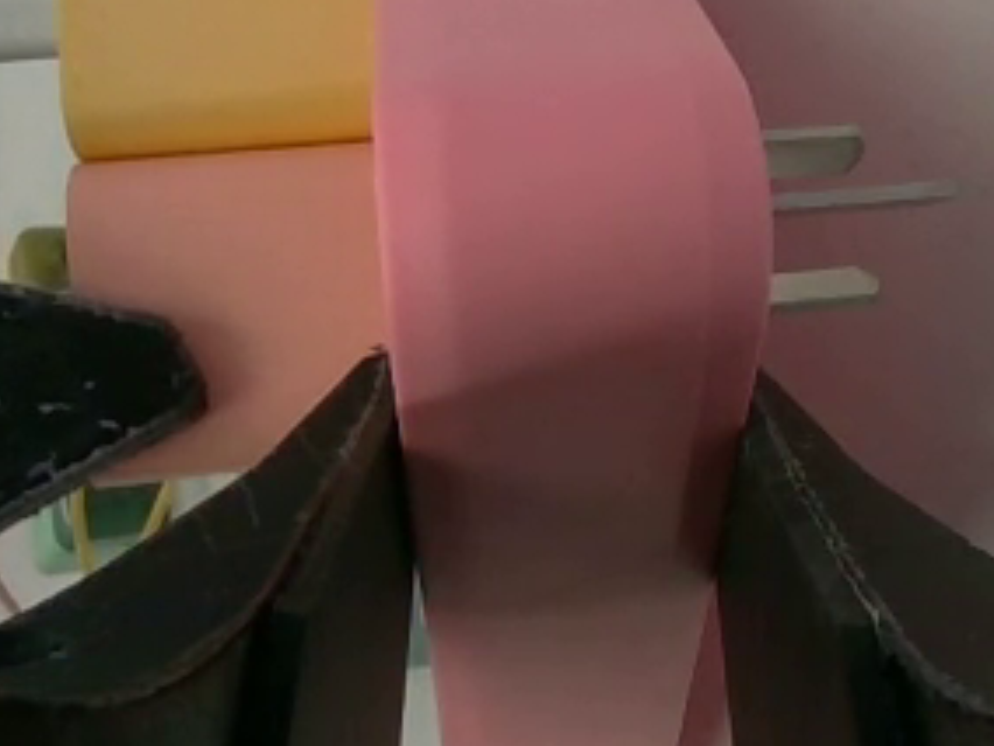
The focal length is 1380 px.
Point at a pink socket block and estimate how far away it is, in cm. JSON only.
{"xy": [575, 232], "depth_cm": 10.9}
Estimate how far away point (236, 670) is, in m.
0.072
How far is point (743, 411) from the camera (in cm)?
12.1
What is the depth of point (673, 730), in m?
0.165
